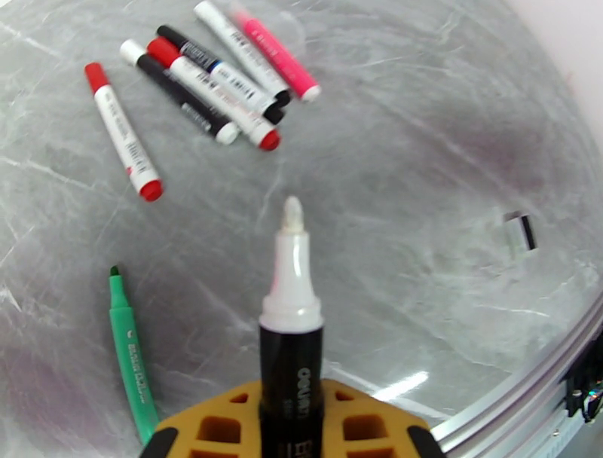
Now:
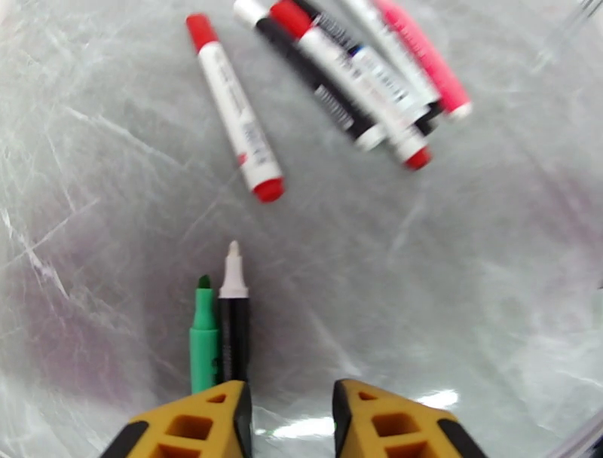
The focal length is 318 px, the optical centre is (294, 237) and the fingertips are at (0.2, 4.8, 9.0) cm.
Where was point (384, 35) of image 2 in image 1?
[239, 47]
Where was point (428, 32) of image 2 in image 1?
[285, 33]
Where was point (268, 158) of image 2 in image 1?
[147, 167]
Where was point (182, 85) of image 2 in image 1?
[85, 124]
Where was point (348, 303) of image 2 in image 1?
[228, 269]
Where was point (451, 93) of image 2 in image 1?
[299, 81]
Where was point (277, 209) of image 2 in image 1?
[160, 205]
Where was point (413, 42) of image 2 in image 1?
[266, 46]
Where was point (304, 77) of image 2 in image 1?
[174, 97]
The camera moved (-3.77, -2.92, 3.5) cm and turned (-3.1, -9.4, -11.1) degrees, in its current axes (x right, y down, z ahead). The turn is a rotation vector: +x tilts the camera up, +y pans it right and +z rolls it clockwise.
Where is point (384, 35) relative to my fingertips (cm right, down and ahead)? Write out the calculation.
Same point in image 1: (239, 47)
Lens distortion: too large to triangulate
Depth by eye ≈ 16.7 cm
Right of the camera ≈ 5.8 cm
Down from the camera ≈ -13.1 cm
Offset = (right, down, depth) − fingertips = (5.8, -13.1, 16.7) − (0.2, 4.8, 9.0) = (5.6, -17.9, 7.7) cm
Between the fingers? no
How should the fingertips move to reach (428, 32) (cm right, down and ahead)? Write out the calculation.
Same point in image 1: (285, 33)
Lens distortion: too large to triangulate
Depth by eye ≈ 18.6 cm
Right of the camera ≈ 10.3 cm
Down from the camera ≈ -15.8 cm
Offset = (right, down, depth) − fingertips = (10.3, -15.8, 18.6) − (0.2, 4.8, 9.0) = (10.1, -20.6, 9.6) cm
Between the fingers? no
